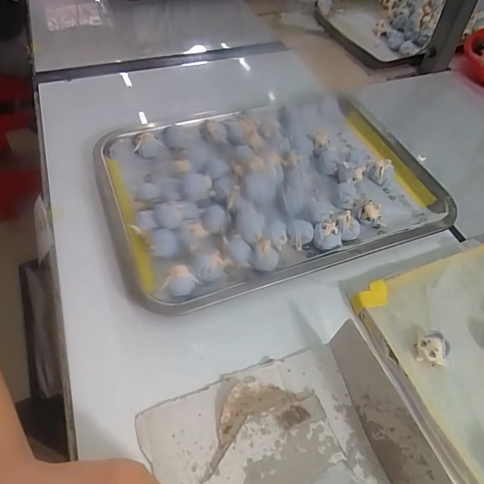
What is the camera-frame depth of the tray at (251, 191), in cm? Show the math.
Edges: (124, 279), (437, 182)
True size across the view ≈ 37.3 cm
Size in the image = √((437 - 124)² + (279 - 182)²) = 328 px
Focal length ≈ 400 px
Distance = focal length × true size / size in the image = 400 × 37.3 / 328 = 45.5 cm
